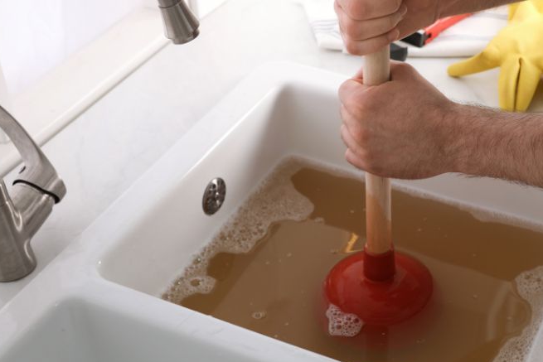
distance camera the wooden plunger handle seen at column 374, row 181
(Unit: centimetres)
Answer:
It's roughly 134.6cm from the lens.
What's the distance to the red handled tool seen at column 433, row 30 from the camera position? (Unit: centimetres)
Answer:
Around 167.0cm.
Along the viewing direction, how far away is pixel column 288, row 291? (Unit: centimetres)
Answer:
Depth: 144.1cm.
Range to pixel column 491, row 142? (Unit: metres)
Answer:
Around 1.259m.
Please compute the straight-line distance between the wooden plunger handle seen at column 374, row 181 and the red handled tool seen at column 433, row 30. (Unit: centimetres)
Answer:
Looks like 38.0cm.
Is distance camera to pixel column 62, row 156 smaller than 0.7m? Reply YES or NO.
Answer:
NO
